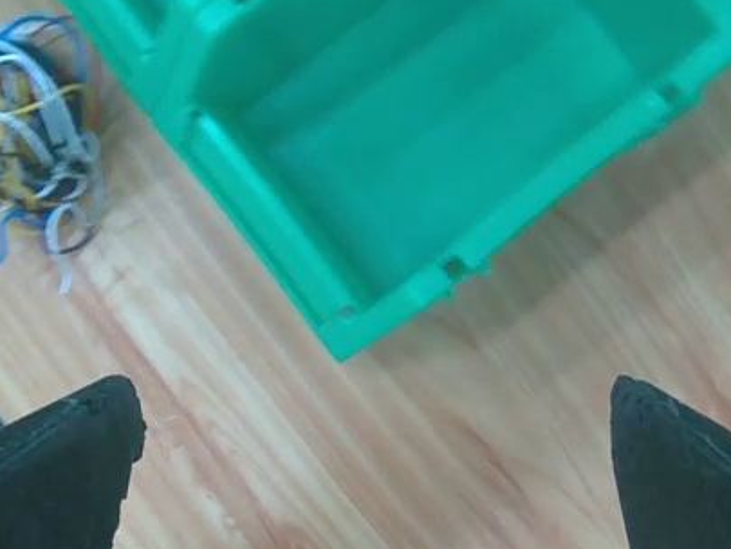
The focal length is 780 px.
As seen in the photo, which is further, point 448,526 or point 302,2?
point 448,526

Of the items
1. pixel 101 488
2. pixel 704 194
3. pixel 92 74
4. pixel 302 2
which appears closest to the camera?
pixel 101 488

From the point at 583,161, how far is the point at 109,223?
204mm

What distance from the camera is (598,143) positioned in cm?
24.7

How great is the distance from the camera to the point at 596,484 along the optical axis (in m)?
0.32

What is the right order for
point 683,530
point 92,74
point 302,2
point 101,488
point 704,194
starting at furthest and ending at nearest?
point 92,74 → point 704,194 → point 302,2 → point 101,488 → point 683,530

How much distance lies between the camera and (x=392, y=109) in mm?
329

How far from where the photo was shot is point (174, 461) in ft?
1.10

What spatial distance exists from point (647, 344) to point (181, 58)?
0.21m

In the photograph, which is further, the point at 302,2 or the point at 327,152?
the point at 327,152

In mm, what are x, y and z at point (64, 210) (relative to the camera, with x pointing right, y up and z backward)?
(-129, 27, -338)

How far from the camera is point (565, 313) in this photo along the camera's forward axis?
1.061 ft

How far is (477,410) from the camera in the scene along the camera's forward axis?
0.33 metres

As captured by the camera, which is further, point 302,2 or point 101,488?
point 302,2

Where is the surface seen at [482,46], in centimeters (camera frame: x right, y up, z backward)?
(4.9, 9.5, -32.7)

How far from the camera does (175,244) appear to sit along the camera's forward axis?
33.8 cm

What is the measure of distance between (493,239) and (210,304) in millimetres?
141

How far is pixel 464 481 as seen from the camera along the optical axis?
325 millimetres

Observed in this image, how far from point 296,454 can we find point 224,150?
0.13 metres

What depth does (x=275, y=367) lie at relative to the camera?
1.093ft

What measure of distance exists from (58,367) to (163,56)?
145 mm

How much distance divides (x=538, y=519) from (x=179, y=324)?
17.5 cm

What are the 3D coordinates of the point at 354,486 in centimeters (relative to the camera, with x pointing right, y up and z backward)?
(-0.4, -9.1, -32.9)
